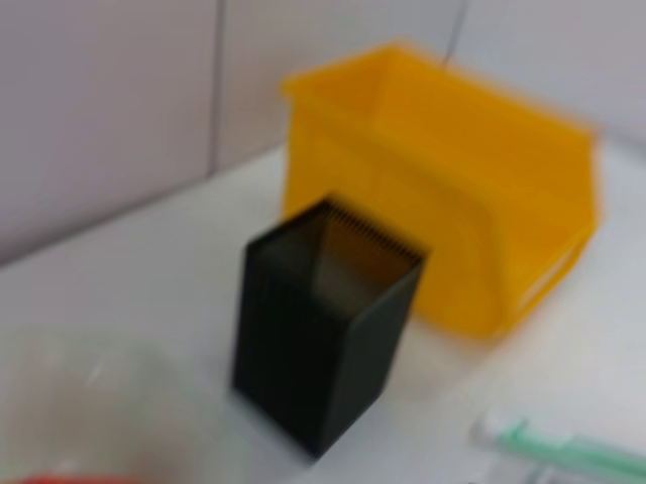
So which is further, the pen holder or the bin?
[1] the pen holder
[2] the bin
2
Grasp planning: width of the pen holder?
[1] 9.7 centimeters
[2] 5.3 centimeters
[3] 1.6 centimeters
[4] 2.9 centimeters
1
